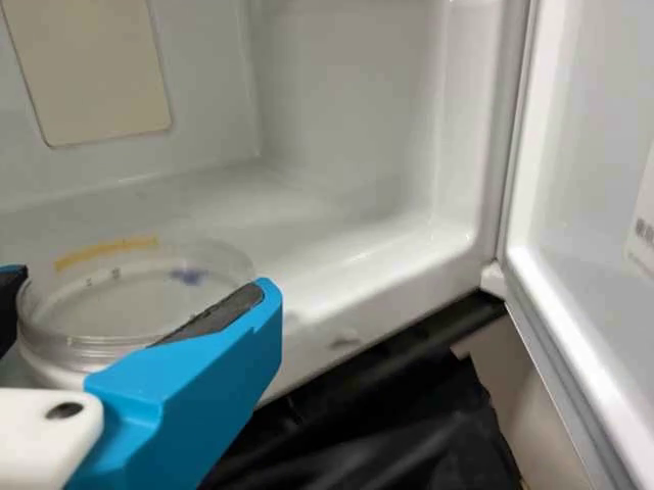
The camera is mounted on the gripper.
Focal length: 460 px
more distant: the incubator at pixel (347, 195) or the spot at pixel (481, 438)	the incubator at pixel (347, 195)
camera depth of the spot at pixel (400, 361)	255 mm
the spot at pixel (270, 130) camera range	422 mm
